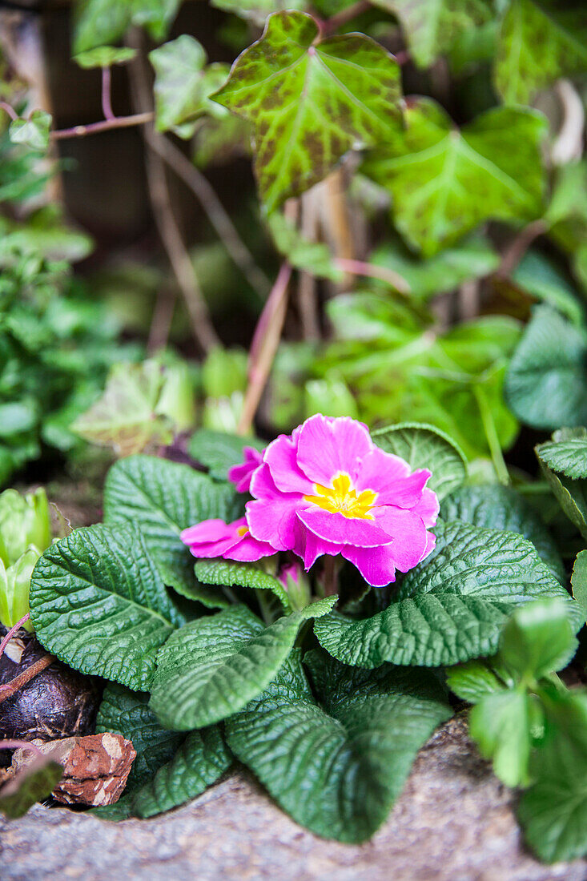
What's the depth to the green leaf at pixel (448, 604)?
19.1 cm
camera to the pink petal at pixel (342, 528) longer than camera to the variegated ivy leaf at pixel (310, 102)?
no
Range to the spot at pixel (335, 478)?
20.7 cm
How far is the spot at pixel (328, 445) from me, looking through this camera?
20.7 cm
